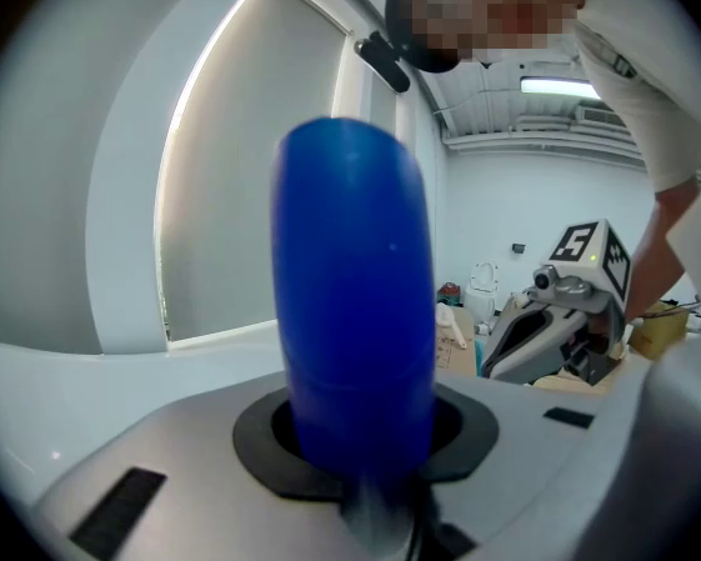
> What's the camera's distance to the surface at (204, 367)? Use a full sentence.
Relative to the camera, the surface at (204, 367) sits at a depth of 43.0 centimeters.
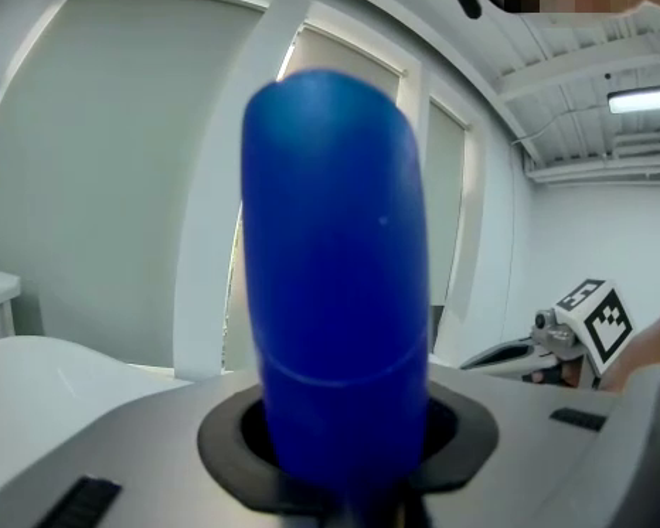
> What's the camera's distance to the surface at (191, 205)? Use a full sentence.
Relative to the camera, the surface at (191, 205) sits at a depth of 71.9 centimeters.
